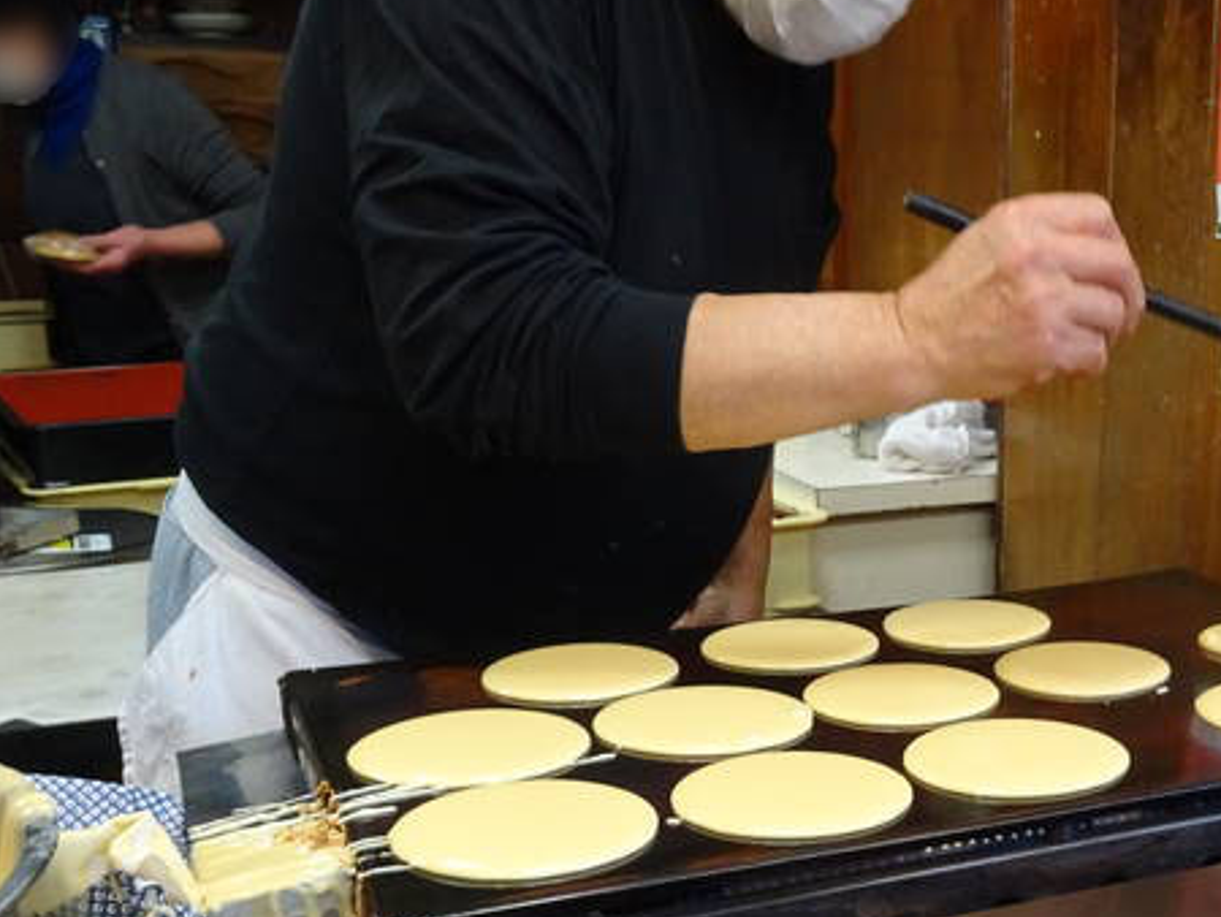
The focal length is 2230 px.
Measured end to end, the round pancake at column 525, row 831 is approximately 11.2 cm.
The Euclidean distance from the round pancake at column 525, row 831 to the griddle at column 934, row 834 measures 17.1 cm.
